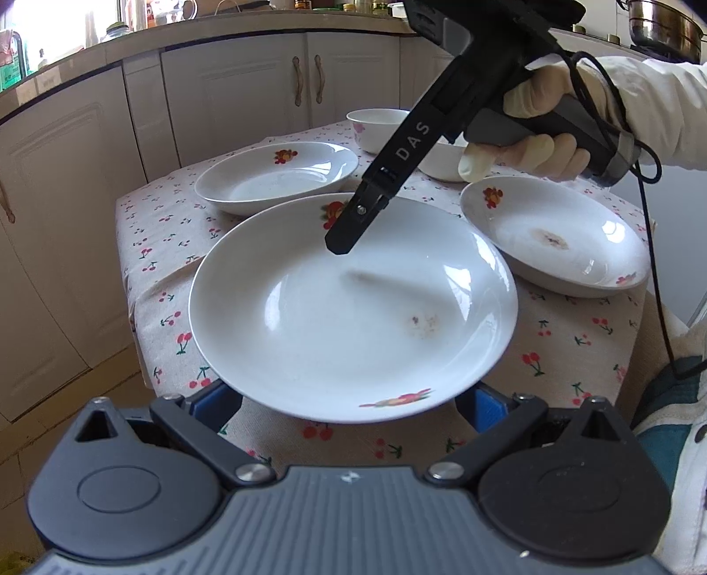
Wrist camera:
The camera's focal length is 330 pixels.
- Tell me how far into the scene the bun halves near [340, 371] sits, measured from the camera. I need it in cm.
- I don't see any bun halves in this image.
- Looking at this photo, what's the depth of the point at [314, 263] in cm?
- Approximately 19.6 cm.
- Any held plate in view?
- Yes
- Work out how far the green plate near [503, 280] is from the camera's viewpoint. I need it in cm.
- I can't tell, because I don't see any green plate.
